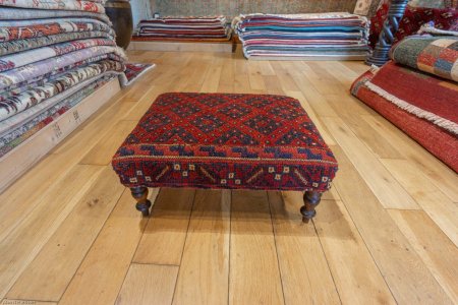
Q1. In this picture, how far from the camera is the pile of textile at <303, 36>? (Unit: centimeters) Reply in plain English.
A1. Estimated at 225.6cm.

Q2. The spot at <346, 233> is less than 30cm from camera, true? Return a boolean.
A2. false

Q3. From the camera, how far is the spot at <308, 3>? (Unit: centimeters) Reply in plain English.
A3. I'd say 286.8cm.

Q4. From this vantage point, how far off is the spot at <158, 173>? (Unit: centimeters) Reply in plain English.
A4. Estimated at 65.6cm.

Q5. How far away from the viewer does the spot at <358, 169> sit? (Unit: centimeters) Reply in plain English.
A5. 94.5cm from the camera.

